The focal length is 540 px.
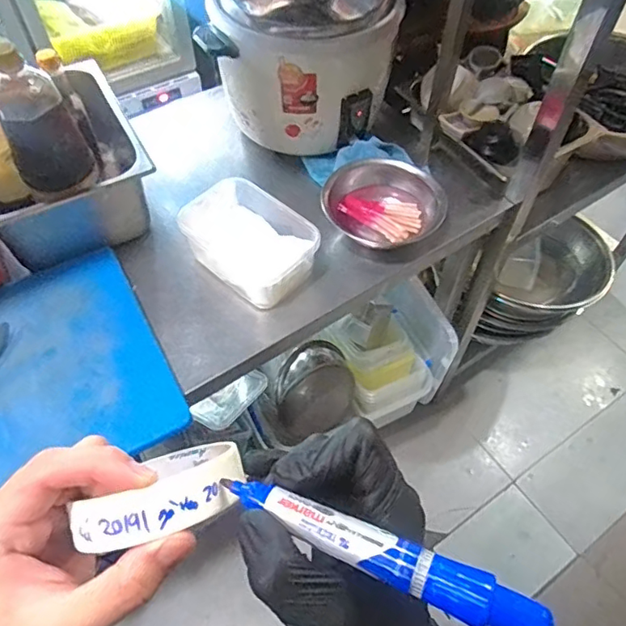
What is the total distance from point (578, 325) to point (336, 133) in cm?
111.9

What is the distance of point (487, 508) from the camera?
1.451m

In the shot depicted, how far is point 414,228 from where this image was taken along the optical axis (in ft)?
2.918

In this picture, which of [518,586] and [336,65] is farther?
[518,586]

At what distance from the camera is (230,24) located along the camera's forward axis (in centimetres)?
87.3

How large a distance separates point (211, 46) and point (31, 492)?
784 millimetres

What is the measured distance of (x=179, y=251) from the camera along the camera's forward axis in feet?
2.933

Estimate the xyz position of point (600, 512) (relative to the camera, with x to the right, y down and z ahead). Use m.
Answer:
(0.772, 0.535, 1.457)

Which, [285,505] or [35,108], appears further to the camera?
[35,108]

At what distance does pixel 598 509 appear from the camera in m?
1.462

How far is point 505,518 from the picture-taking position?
1433 mm

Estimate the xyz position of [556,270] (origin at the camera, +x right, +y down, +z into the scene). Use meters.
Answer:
(0.592, -0.103, 1.321)

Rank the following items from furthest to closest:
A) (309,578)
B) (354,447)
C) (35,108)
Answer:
1. (35,108)
2. (354,447)
3. (309,578)

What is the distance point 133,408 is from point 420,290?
0.789 m

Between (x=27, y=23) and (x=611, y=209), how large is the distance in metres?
1.933

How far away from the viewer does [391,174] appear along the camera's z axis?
889 mm

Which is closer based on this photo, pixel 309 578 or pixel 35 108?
pixel 309 578

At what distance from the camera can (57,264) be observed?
33.03 inches

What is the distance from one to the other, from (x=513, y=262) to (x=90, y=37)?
1.463 meters

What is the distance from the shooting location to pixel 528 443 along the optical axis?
156.6 cm

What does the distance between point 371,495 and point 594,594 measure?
1.449m

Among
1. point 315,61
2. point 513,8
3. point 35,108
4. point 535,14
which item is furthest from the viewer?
point 535,14

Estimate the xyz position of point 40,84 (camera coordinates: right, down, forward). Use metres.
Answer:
(-0.365, -0.305, 0.725)
